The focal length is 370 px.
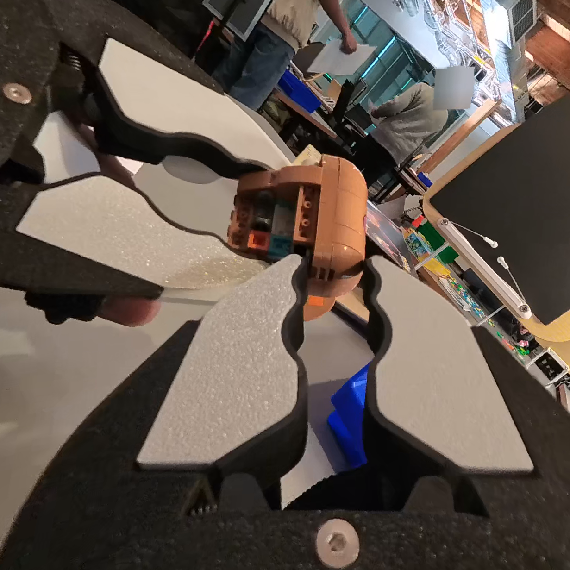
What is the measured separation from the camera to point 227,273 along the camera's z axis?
0.455 ft

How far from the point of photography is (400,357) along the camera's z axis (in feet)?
0.270

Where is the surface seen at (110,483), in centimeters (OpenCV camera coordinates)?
(-2.7, 3.2, 6.5)

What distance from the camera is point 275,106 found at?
184.52 inches

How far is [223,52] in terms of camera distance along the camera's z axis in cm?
231.8

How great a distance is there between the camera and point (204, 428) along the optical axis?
0.234 feet

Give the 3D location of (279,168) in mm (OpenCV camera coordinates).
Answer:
(-1, -48, 156)

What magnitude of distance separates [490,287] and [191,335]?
23.45 inches

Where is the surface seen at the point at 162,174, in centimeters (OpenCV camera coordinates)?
(-12.8, -12.0, 43.0)

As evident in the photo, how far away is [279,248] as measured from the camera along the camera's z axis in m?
0.149

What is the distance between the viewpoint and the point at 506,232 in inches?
22.46

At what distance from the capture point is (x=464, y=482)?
5.9cm

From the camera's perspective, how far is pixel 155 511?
0.196 ft
